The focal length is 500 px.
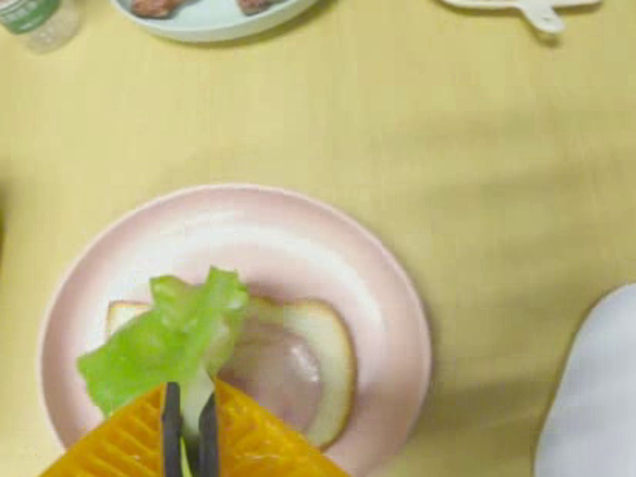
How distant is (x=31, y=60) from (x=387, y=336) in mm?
405

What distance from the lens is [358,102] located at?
12.96 inches

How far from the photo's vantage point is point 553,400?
246mm

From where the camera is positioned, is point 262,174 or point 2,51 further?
point 2,51

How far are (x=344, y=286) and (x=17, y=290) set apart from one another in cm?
22.2

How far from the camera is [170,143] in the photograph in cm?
33.4

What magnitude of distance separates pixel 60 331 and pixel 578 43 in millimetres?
429

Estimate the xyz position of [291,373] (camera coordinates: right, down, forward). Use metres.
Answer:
(-0.011, 0.079, 0.250)

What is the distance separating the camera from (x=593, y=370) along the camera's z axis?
9.37 inches

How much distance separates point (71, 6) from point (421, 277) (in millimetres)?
390

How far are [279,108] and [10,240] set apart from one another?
22.6 centimetres

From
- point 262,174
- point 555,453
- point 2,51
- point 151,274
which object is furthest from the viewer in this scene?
point 2,51

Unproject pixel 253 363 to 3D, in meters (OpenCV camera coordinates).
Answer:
(-0.030, 0.073, 0.248)

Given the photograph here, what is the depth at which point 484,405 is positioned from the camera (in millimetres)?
253

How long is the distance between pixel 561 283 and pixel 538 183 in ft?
0.234

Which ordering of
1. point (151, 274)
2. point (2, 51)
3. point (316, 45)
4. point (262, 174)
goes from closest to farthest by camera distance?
point (151, 274) < point (262, 174) < point (316, 45) < point (2, 51)

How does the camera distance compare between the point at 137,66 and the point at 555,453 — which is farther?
the point at 137,66

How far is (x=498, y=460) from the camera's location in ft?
0.788

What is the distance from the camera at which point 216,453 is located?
0.345ft

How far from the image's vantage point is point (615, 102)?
30.5 cm

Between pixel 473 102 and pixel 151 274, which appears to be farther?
pixel 473 102

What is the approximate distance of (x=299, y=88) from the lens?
0.338 metres

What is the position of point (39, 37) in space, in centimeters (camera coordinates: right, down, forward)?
(-23.6, -20.1, 35.7)
